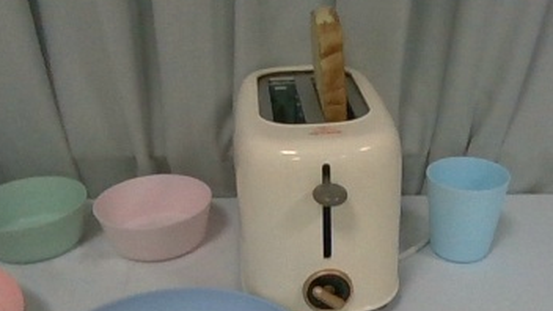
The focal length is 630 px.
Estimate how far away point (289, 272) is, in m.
0.49
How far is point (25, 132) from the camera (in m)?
0.67
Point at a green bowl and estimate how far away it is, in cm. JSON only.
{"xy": [35, 231], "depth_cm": 59.8}
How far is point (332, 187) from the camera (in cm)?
44.7
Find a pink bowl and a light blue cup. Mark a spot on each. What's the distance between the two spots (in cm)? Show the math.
Pink bowl: pixel (164, 226), depth ≈ 59.3 cm
Light blue cup: pixel (457, 242), depth ≈ 59.1 cm
Difference across the image ≈ 27.8 cm
Depth difference = 59.3 - 59.1 = 0.2 cm
Distance = √(difference across the image² + depth difference²) = √(27.8² + 0.2²) = 27.8 cm
